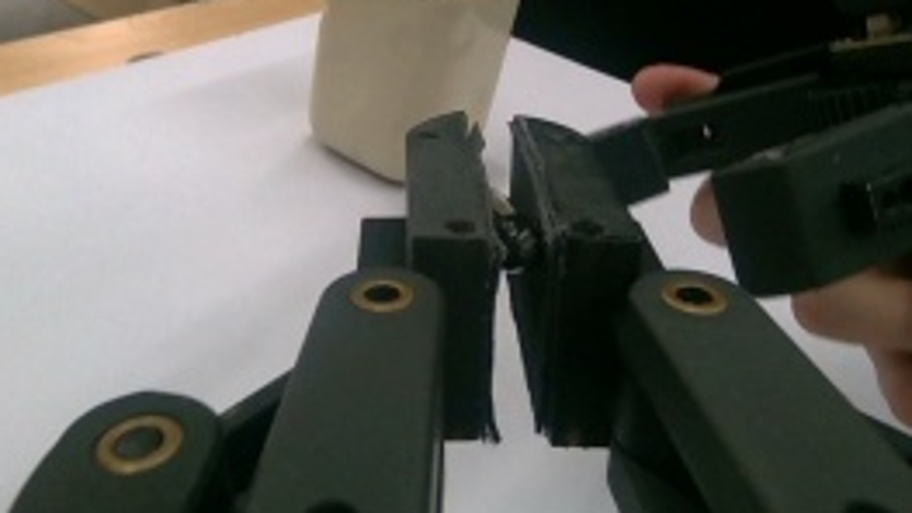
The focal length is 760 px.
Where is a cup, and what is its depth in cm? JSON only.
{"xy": [410, 53], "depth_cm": 35.4}
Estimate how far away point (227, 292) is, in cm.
30.4
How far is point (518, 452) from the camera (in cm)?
26.4
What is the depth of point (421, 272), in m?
0.083
